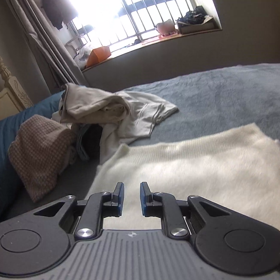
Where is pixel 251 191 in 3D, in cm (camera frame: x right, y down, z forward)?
(19.3, 8.5, 21.8)

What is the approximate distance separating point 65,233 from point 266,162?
1.096ft

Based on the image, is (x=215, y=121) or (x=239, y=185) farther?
(x=215, y=121)

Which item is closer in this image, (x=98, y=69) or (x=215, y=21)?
(x=215, y=21)

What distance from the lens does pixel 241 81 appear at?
0.523m

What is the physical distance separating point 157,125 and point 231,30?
4.095 ft

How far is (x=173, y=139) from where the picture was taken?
0.429 meters

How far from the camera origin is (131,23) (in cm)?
166.9

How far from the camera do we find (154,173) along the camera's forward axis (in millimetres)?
342

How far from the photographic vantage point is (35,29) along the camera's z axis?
3.300 feet

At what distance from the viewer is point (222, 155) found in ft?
1.015

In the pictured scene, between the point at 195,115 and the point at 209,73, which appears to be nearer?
the point at 195,115

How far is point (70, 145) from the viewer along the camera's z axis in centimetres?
52.0

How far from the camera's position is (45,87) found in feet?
4.488

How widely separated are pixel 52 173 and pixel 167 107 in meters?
0.451

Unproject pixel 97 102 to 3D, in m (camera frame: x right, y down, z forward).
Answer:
(-0.143, -0.127, 0.521)

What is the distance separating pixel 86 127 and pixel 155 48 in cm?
111.1
